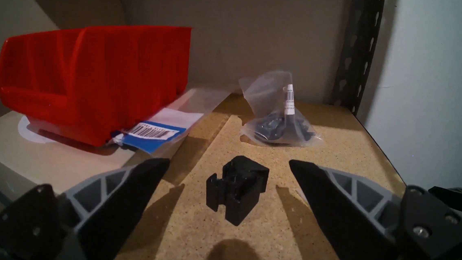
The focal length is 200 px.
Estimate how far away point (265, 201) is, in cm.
15.3
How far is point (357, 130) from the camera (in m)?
0.263
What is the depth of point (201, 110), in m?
0.192
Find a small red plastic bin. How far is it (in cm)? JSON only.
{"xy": [83, 84], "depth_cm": 9.5}
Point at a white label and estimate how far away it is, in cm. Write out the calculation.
Position in the image: (289, 95)
Edge pixels: (289, 84), (289, 114)
Size in the image = 114 - 84 = 30 px
Real size ≈ 3.1 cm
Depth = focal length * real size / size in the image = 200 * 3.1 / 30 = 20.7 cm
